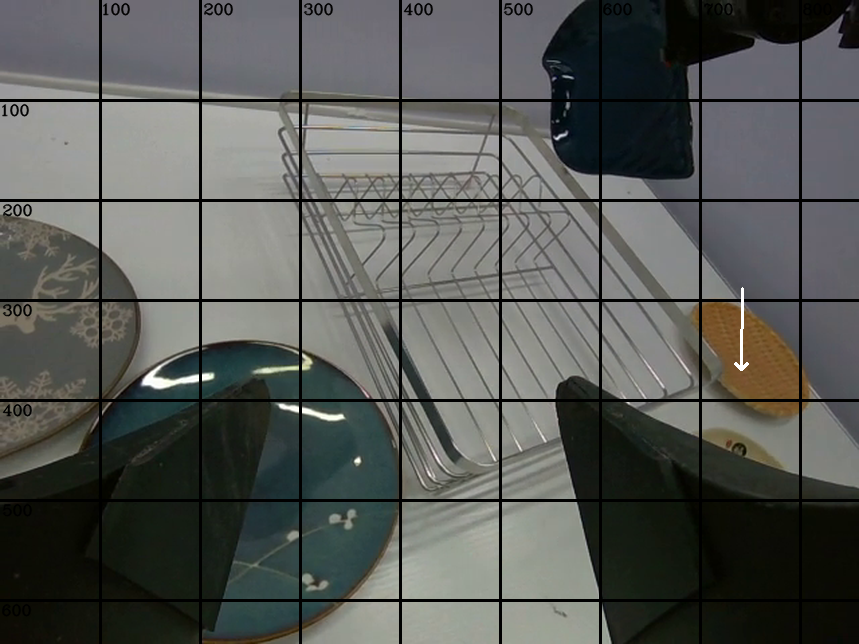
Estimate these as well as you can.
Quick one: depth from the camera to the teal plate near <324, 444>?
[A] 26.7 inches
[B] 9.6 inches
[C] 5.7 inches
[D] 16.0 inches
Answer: [D] 16.0 inches
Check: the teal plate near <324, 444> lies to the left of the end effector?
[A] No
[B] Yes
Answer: [B] Yes
